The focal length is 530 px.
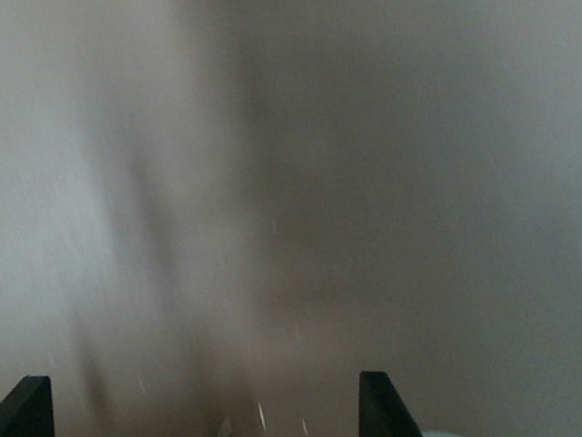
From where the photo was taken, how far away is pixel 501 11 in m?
0.267

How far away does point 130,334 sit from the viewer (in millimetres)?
260

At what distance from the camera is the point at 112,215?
250mm

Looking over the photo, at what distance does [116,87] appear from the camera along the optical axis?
242 mm

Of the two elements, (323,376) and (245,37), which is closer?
(245,37)

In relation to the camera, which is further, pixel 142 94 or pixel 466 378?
pixel 466 378

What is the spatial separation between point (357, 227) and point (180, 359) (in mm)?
112

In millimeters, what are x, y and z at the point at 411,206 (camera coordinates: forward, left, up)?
(275, -61, 6)

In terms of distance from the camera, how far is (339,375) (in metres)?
0.282

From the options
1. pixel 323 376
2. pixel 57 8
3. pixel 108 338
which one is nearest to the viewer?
pixel 57 8

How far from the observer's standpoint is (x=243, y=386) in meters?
0.274

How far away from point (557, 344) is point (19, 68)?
0.311 m

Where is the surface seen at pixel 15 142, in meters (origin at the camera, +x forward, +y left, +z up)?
(0.237, 0.132, 0.036)

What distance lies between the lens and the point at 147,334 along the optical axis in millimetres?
262

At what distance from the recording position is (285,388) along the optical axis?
10.95 inches

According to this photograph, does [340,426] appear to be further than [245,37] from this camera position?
Yes

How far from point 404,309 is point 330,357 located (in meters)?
0.046

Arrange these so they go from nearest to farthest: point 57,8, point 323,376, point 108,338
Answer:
point 57,8 < point 108,338 < point 323,376

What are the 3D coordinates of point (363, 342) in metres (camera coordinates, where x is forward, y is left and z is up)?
(0.282, -0.038, -0.065)

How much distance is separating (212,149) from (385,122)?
8.8cm

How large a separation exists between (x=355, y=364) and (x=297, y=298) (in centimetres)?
4.8

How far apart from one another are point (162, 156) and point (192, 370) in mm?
110

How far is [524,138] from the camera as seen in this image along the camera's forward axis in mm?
279
